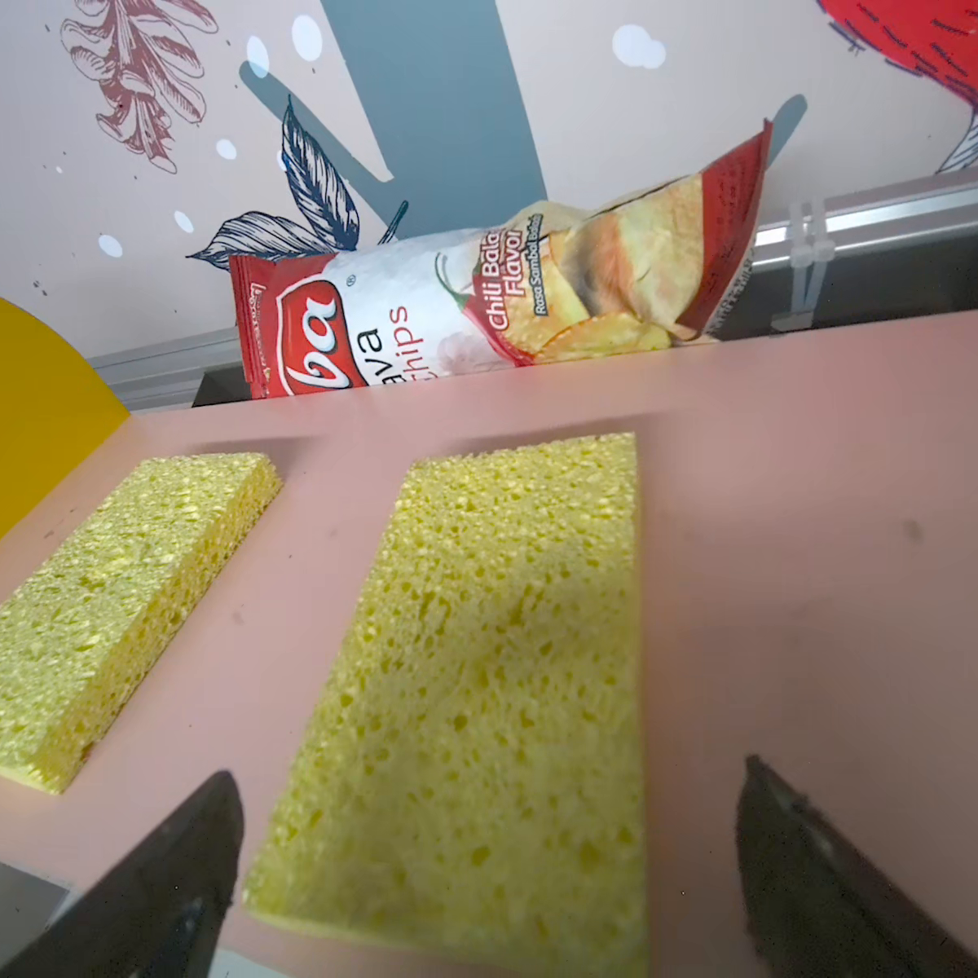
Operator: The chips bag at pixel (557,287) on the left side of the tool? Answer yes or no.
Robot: No
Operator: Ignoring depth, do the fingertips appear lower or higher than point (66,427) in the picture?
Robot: The fingertips are lower in the picture.
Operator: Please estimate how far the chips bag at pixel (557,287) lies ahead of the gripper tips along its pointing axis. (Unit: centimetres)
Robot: 15.5 centimetres along the approach axis.
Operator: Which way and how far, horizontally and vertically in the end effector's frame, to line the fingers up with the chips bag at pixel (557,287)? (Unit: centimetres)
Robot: Go 2.7 centimetres to the right and 5.5 centimetres up.
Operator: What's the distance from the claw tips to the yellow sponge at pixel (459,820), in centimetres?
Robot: 1.2 centimetres.
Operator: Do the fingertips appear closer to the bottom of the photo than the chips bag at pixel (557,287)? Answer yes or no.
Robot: Yes.
